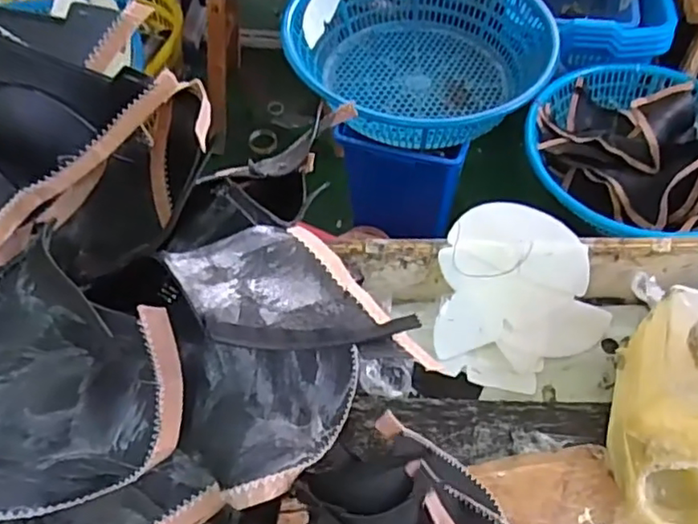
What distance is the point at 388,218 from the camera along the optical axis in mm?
1356

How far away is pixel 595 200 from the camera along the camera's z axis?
1345mm

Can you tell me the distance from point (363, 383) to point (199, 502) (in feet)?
0.620

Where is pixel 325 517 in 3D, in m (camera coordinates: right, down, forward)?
(-0.015, 0.183, 0.434)

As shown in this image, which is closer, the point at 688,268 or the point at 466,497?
the point at 466,497

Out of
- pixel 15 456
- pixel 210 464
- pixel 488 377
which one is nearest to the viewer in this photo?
pixel 15 456

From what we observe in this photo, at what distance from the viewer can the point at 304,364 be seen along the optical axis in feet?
1.680

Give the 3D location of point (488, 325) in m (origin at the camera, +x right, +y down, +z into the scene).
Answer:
(0.144, 0.066, 0.613)

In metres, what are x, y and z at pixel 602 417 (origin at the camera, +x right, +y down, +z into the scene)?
(0.248, 0.152, 0.572)

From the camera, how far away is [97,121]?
517mm

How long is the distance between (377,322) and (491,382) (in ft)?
0.737

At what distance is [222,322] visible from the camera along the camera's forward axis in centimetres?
40.5

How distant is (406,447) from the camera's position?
18.09 inches

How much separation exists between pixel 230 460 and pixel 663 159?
1.167 meters

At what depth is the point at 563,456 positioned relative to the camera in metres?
0.540

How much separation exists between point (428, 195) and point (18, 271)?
965mm

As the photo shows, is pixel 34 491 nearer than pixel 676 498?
Yes

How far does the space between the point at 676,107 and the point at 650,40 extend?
20.3 cm

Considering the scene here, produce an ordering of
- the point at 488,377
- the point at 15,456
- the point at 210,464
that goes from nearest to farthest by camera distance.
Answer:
the point at 15,456
the point at 210,464
the point at 488,377

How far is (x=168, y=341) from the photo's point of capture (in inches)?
16.84

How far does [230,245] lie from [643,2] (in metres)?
1.421

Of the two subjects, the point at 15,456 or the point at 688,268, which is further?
the point at 688,268

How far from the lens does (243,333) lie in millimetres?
408
